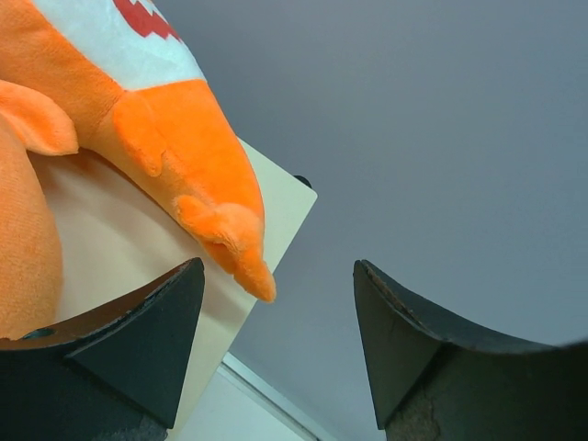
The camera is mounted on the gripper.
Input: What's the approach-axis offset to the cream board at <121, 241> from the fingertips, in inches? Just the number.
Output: 1.1
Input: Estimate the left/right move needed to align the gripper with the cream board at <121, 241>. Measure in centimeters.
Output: left by 8.4
